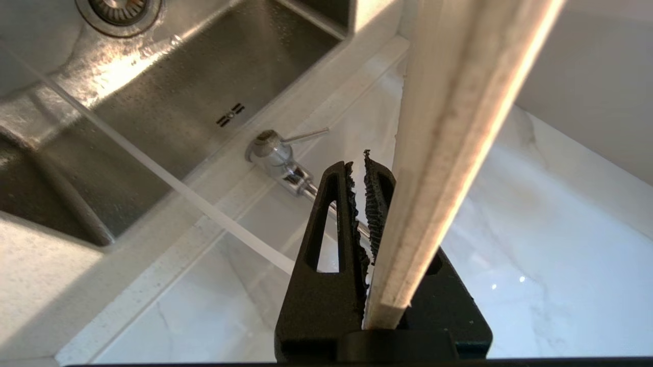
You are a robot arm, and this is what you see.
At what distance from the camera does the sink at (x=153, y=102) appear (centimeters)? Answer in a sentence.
In this image, the depth of the sink at (x=153, y=102) is roughly 53.0 centimeters.

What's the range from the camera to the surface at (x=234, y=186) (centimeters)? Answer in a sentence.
The estimated depth of the surface at (x=234, y=186) from the camera is 61.0 centimeters.

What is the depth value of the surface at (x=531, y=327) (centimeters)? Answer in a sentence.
The surface at (x=531, y=327) appears at a camera distance of 51.7 centimeters.

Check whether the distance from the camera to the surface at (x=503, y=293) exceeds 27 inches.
No.

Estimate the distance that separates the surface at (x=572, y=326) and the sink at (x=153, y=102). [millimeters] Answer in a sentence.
The surface at (x=572, y=326) and the sink at (x=153, y=102) sit about 773 millimeters from each other.

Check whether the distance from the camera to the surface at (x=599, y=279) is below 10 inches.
No.

